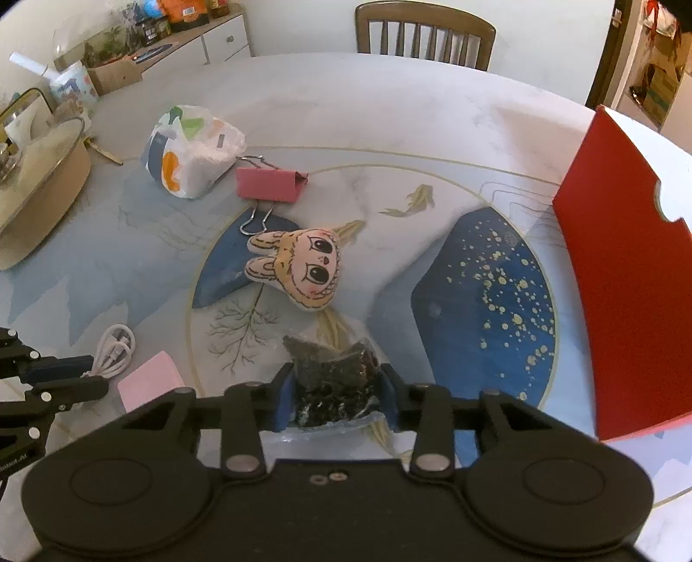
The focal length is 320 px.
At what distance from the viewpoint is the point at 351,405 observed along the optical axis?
4.89 inches

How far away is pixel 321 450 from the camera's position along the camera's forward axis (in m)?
0.16

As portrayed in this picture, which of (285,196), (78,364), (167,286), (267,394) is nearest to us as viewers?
(267,394)

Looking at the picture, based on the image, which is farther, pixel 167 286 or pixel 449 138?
pixel 449 138

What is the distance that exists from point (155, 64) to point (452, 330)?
834 mm

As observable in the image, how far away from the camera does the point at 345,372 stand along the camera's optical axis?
0.13 metres

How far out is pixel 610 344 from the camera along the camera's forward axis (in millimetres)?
149

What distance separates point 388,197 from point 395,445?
0.18 m

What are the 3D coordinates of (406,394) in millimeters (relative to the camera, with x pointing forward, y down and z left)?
(99, 32, -22)

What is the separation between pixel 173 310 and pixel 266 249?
8.2cm

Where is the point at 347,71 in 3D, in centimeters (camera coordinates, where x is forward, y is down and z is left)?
(38.6, -32.4, -1.2)

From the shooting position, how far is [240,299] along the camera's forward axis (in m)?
0.20

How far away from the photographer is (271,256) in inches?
7.24

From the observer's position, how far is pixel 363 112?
0.32 metres

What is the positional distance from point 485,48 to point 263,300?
3.419 ft

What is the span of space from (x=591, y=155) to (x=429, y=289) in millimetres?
168

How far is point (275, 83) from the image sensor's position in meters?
0.38

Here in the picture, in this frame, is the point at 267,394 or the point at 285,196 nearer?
the point at 267,394

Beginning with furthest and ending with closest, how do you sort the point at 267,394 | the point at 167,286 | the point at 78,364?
the point at 167,286 → the point at 78,364 → the point at 267,394

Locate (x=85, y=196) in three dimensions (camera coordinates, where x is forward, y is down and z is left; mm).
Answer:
(289, -120, 308)

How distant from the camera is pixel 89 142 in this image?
349 mm

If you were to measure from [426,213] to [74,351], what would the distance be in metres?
0.30

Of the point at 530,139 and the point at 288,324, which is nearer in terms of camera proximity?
the point at 288,324
